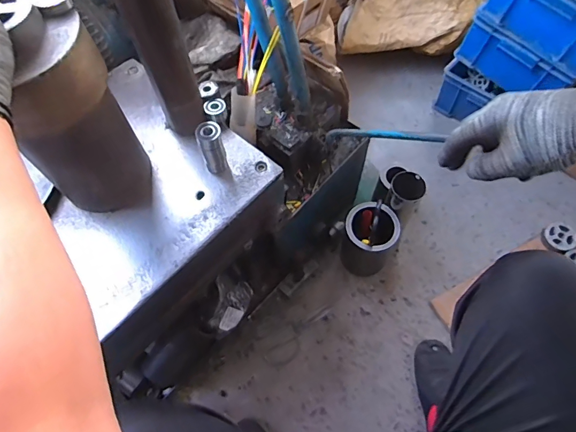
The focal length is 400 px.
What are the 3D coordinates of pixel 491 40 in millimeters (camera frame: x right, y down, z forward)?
(522, -450, 1005)

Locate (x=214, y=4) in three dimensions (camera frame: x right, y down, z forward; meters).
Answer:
(-0.163, -0.471, 0.889)

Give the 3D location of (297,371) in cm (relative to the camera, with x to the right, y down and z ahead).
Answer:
(2.2, 35.8, 91.6)

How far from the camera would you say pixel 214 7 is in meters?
0.894

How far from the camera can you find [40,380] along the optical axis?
0.228 metres

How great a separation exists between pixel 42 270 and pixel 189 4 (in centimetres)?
82.5

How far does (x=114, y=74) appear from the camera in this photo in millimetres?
725

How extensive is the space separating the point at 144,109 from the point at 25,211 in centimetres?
44.5

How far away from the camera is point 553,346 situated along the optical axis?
0.487 meters

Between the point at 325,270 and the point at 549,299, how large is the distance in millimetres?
560

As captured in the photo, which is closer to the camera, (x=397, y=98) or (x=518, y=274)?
(x=518, y=274)

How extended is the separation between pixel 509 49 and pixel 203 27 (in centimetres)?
75.2

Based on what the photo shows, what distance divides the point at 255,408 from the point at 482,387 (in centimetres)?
52.2

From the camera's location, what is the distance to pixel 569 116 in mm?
323

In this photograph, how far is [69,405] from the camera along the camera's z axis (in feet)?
0.775

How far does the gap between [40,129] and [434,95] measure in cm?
118.4

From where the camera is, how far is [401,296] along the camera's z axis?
0.983 metres

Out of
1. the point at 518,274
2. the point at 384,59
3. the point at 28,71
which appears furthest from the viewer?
the point at 384,59

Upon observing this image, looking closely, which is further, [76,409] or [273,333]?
[273,333]

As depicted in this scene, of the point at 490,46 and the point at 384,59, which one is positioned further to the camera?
the point at 384,59

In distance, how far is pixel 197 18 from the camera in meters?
0.918

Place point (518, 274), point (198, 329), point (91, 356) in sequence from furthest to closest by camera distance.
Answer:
point (198, 329) → point (518, 274) → point (91, 356)

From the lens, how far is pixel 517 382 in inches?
19.72
